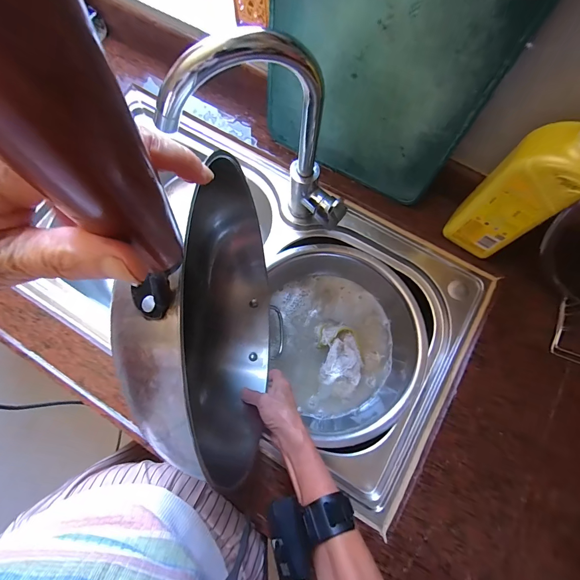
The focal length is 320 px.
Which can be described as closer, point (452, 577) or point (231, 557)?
point (231, 557)

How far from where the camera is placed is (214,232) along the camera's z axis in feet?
1.258

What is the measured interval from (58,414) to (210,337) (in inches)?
72.37

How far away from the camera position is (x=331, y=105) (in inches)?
19.18

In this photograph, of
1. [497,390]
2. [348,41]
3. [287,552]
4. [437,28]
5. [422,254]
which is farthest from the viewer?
[422,254]

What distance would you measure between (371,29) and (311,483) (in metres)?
0.535

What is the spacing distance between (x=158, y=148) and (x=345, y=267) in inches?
22.30

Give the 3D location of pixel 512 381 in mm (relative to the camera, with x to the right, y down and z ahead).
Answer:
(331, 137, 473)

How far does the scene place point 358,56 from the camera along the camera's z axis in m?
0.408

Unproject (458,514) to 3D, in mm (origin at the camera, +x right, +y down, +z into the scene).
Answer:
(228, 304, 430)

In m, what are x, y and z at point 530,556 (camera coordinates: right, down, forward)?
(0.317, 0.351, 0.419)

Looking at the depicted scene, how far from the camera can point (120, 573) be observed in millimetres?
216

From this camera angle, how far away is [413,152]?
18.52 inches

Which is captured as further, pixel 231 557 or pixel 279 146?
pixel 279 146

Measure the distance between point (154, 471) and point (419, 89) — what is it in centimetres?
57.7

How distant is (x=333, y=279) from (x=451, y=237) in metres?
0.214

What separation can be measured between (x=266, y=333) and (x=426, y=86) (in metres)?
0.412

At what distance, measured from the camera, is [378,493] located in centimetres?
45.0

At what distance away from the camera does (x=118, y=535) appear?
0.948ft

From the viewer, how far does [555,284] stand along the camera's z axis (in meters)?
0.509

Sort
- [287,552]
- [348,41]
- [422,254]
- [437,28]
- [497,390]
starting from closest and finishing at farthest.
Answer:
[287,552] < [437,28] < [348,41] < [497,390] < [422,254]

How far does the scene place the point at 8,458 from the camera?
161.1cm

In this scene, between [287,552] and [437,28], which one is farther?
[437,28]
